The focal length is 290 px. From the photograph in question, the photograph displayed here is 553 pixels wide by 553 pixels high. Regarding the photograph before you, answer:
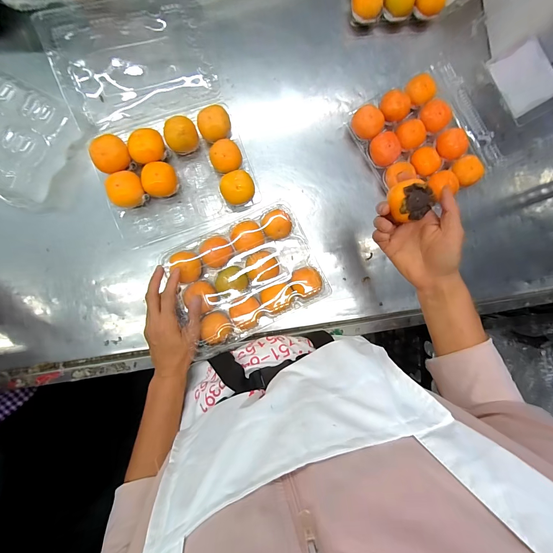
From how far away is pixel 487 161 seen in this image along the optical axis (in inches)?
18.97

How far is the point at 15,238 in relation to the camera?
0.464 meters

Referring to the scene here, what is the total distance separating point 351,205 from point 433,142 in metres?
0.176

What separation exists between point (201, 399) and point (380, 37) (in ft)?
2.143

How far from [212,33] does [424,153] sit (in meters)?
0.393

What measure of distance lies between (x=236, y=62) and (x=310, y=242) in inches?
12.57

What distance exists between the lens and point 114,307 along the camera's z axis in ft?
1.557

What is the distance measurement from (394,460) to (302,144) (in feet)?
1.504

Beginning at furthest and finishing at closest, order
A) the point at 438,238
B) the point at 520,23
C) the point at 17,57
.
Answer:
the point at 17,57 → the point at 520,23 → the point at 438,238

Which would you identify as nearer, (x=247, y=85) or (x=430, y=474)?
(x=430, y=474)

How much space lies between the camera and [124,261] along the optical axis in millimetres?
469

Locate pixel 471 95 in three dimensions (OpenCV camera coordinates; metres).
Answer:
(0.324, -0.301, 0.460)

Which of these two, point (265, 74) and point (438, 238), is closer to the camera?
point (438, 238)

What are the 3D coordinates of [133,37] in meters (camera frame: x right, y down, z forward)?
(-0.226, -0.381, 0.457)

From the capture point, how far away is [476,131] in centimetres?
47.2

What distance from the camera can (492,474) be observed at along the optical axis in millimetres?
164

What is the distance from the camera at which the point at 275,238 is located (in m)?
0.447

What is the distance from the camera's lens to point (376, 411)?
0.717 ft

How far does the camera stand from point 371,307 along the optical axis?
502 mm

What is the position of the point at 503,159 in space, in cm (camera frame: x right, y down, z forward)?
(38.7, -19.9, 47.3)

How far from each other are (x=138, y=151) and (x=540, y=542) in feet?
1.746

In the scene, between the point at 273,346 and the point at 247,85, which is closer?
the point at 273,346

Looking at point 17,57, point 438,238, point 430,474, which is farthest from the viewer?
point 17,57
